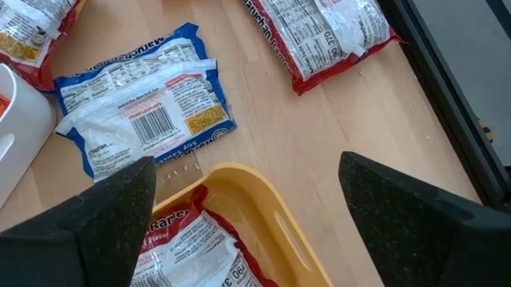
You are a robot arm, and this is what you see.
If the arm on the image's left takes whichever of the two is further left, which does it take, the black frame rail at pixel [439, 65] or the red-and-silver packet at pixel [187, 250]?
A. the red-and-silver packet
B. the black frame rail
A
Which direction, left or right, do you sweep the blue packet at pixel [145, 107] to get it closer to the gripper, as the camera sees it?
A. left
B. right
B
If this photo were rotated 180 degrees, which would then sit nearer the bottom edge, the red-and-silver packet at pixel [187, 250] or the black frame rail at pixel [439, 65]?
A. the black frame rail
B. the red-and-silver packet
A
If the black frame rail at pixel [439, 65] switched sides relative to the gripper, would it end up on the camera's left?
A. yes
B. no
A
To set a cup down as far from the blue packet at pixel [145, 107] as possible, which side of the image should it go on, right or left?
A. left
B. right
B
